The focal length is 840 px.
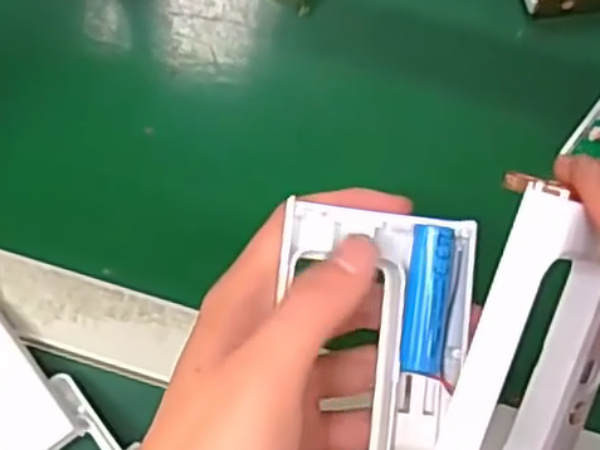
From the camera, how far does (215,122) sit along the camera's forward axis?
486mm

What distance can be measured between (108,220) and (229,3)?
0.161 meters

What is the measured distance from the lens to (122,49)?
488mm

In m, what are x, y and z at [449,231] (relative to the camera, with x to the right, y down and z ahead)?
(0.050, 0.002, 0.287)

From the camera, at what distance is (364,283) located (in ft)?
0.812

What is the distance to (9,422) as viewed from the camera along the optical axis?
0.372 metres

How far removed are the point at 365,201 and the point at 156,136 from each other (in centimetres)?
20.6

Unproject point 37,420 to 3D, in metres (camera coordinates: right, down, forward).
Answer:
(-0.118, 0.088, 0.369)

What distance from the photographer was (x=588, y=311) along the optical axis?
269 millimetres

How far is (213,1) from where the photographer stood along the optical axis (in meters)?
0.509

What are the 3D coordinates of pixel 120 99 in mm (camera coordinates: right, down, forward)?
(-104, -73, 476)

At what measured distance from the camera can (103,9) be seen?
496 mm

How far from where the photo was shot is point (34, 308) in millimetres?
414

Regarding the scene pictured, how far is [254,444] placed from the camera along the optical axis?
0.773 feet
